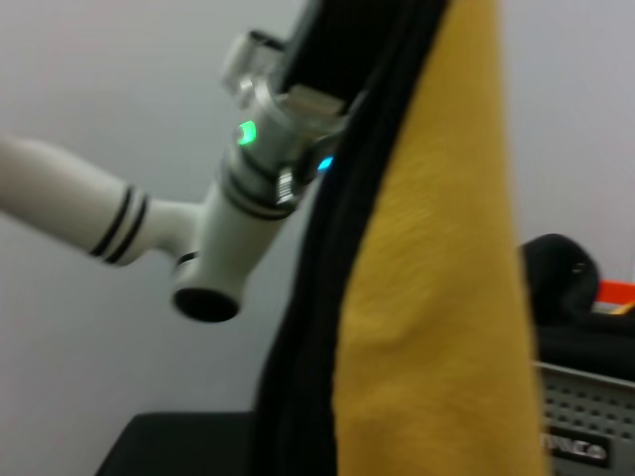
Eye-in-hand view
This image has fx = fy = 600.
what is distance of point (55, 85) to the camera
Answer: around 62.8 centimetres
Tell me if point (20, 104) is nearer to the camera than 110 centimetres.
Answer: yep
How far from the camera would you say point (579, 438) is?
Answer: around 42.0 centimetres
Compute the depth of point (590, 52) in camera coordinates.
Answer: around 68.1 centimetres
